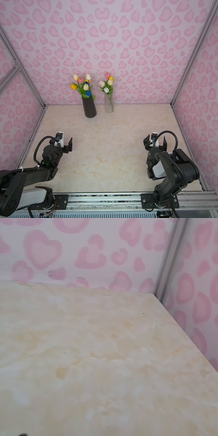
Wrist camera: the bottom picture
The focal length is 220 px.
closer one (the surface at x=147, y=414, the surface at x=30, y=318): surface at x=147, y=414
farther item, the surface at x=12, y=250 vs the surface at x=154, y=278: surface at x=154, y=278
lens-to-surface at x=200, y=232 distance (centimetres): 45.6
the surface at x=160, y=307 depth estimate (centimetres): 48.9
